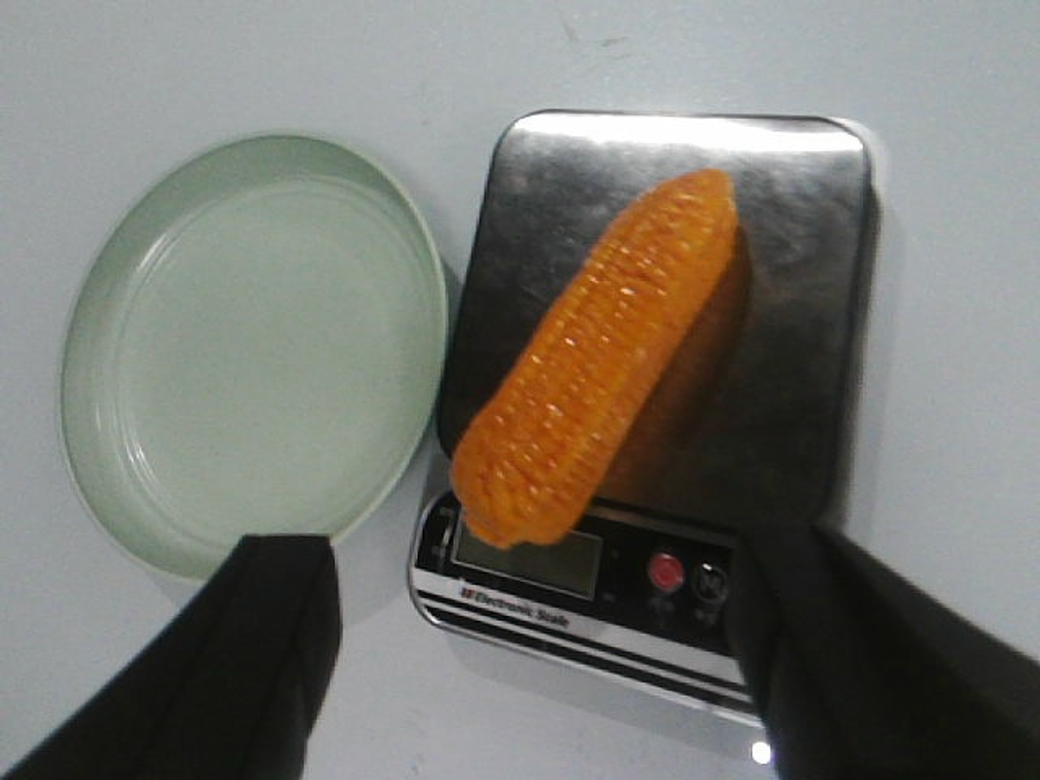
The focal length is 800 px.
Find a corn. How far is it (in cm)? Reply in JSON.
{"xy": [537, 450], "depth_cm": 23.6}
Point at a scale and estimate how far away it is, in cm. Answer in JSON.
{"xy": [623, 602], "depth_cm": 27.1}
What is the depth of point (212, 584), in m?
0.099
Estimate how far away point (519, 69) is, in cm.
35.8
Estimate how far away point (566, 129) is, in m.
0.300
